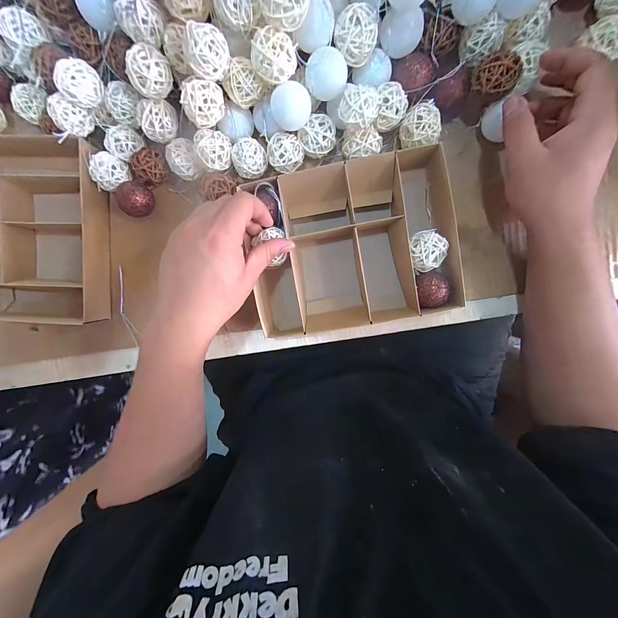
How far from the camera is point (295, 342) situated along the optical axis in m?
0.347

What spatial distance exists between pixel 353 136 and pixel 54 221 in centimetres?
40.0

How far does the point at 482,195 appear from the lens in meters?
0.310

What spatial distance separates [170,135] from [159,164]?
1.32 inches

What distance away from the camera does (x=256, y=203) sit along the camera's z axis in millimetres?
252

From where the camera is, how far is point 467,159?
0.307 m

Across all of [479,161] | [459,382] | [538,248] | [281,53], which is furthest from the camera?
[459,382]

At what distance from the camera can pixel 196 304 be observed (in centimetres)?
23.1

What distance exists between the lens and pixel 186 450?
0.287 metres

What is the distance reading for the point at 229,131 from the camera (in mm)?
292

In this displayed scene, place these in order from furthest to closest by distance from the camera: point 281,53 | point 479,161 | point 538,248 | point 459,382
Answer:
point 459,382 → point 479,161 → point 538,248 → point 281,53

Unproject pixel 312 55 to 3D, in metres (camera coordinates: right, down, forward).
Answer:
(0.003, -0.228, 0.252)

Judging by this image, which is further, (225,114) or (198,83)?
(225,114)

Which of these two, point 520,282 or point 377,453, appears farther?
point 520,282

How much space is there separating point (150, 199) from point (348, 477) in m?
0.361

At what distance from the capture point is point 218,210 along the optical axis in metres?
0.235

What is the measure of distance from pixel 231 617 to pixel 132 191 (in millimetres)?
369

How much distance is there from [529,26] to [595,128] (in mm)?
131

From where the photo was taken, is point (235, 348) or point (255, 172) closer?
point (255, 172)

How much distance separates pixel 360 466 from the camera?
0.859ft

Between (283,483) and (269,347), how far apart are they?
149mm

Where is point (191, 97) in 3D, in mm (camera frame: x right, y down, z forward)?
(-107, -194, 256)

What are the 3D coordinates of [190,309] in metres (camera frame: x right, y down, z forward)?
(-0.098, 0.001, 0.232)
